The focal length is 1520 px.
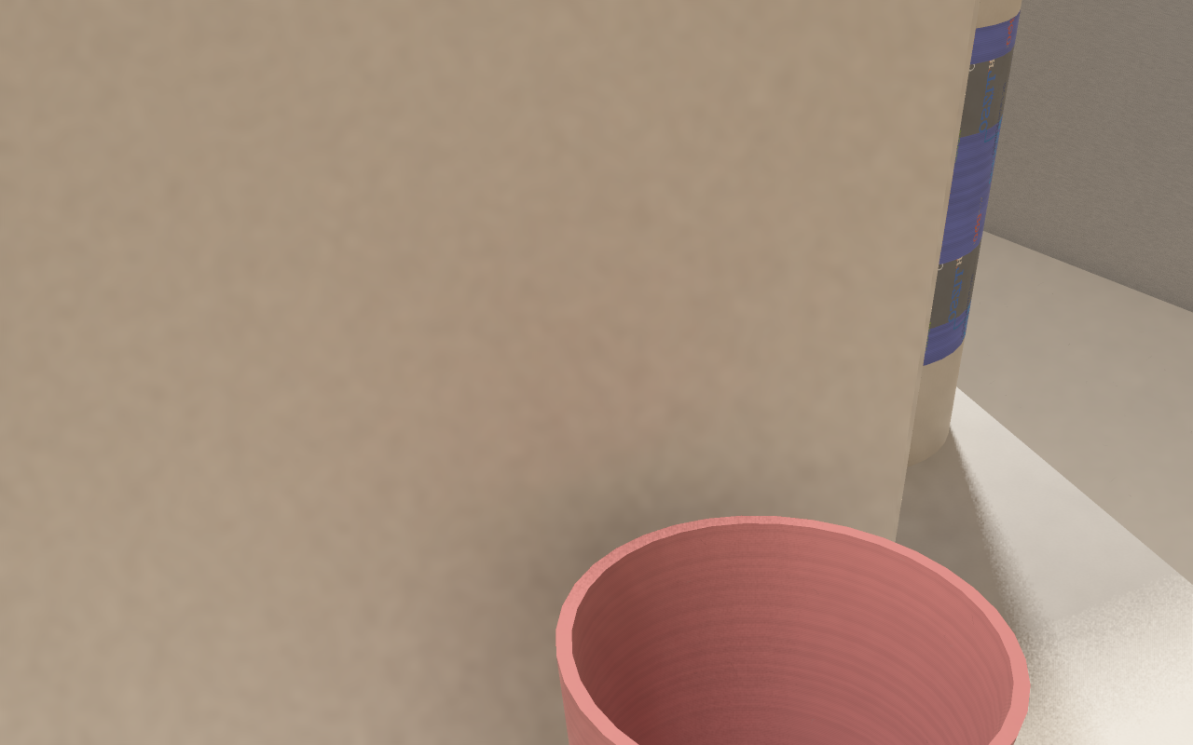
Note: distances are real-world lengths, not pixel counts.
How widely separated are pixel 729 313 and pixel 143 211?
0.430 ft

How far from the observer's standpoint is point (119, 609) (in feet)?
0.92

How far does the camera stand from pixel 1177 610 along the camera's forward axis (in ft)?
1.51

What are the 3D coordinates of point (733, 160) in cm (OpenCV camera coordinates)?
(2.8, -4.4, 31.2)

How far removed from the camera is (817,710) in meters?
0.34

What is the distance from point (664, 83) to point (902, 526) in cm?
24.4

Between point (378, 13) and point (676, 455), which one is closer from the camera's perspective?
point (378, 13)

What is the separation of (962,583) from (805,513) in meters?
0.07

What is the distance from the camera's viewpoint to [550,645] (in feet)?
1.13

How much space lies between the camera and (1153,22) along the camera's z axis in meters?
2.79

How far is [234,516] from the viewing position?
0.29m

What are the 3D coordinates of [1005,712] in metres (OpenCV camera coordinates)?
(0.075, 0.062, 0.277)

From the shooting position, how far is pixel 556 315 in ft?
1.00

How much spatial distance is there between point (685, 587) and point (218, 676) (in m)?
0.10

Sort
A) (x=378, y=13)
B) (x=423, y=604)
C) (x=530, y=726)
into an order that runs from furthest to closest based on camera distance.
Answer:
(x=530, y=726) → (x=423, y=604) → (x=378, y=13)

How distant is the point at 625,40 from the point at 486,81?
3.0cm

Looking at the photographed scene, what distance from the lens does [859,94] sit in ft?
1.06

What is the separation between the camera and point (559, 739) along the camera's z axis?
1.182 ft

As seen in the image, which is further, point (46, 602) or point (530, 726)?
point (530, 726)

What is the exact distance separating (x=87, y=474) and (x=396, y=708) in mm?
95

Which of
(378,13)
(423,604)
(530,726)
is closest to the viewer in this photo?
(378,13)

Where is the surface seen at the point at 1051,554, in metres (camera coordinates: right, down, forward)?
(0.146, 0.058, 0.485)
